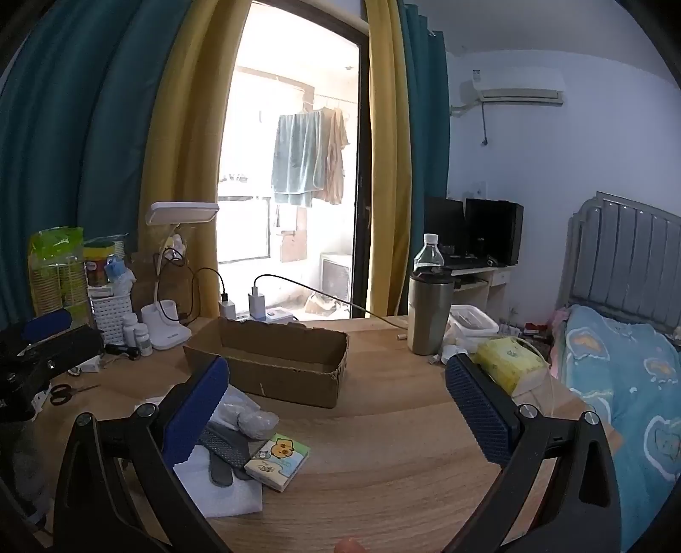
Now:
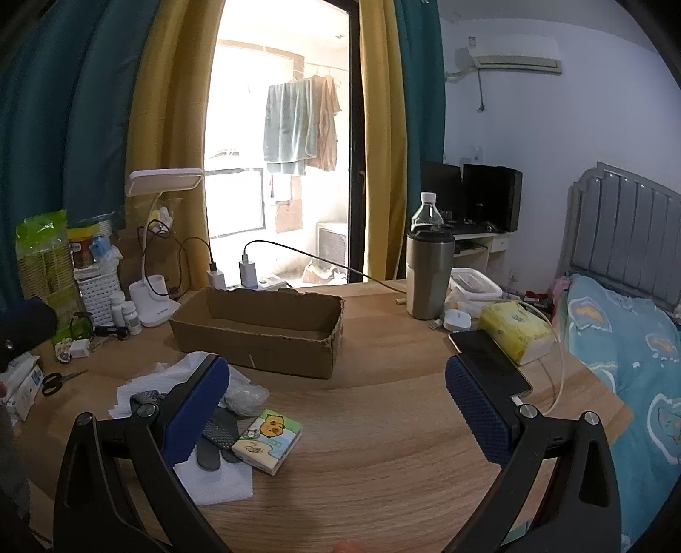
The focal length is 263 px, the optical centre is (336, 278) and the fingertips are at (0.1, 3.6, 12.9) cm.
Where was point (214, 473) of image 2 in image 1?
[226, 488]
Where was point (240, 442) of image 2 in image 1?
[252, 462]
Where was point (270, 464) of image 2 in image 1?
[280, 482]
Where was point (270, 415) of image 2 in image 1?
[280, 439]
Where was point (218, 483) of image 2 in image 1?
[230, 498]
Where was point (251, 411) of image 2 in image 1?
[262, 435]
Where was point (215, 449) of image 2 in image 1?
[227, 467]
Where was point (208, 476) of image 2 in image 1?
[221, 491]
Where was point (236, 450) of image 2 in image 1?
[248, 468]
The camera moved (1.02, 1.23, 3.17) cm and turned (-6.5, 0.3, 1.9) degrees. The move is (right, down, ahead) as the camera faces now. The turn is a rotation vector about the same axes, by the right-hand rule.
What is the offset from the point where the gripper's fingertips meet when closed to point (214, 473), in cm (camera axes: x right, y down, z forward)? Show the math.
Match in image 1: (226, 488)
Lens distortion: too large to triangulate
Depth by eye ≈ 18.1 cm
Right of the camera ≈ -11.8 cm
Down from the camera ≈ 18.9 cm
From the fingertips = (right, down, depth) − fingertips = (-11.8, 18.9, 18.1) − (0.1, 3.6, 12.9) = (-11.9, 15.3, 5.2) cm
If I closed now, would that point be between the fingertips? no
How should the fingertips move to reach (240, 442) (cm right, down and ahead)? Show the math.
Match in image 1: (252, 462)
Lens distortion: too large to triangulate
Depth by eye ≈ 20.5 cm
Right of the camera ≈ -9.3 cm
Down from the camera ≈ 15.9 cm
From the fingertips = (right, down, depth) − fingertips = (-9.3, 15.9, 20.5) − (0.1, 3.6, 12.9) = (-9.4, 12.3, 7.6) cm
If I closed now, would that point be between the fingertips? no
